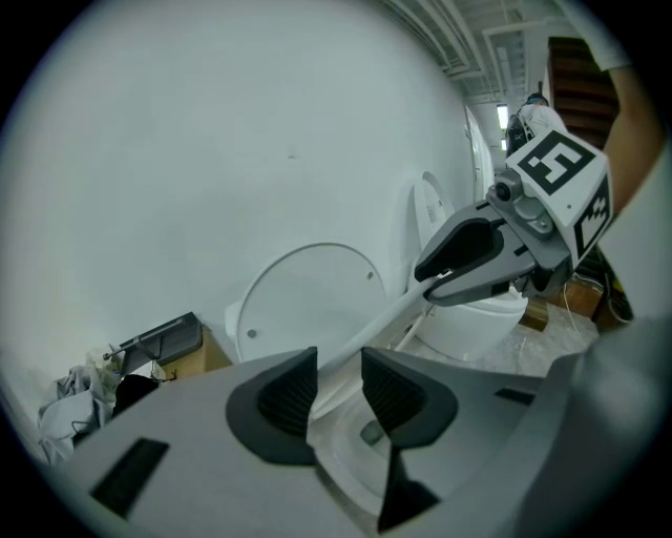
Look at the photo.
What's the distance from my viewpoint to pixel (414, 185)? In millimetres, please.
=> 711
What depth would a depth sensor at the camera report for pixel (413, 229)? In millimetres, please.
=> 849
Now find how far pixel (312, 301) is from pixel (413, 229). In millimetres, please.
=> 800
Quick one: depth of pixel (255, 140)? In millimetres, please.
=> 338
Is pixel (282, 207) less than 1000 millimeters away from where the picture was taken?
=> Yes
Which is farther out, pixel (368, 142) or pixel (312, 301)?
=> pixel (368, 142)
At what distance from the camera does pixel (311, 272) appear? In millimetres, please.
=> 278
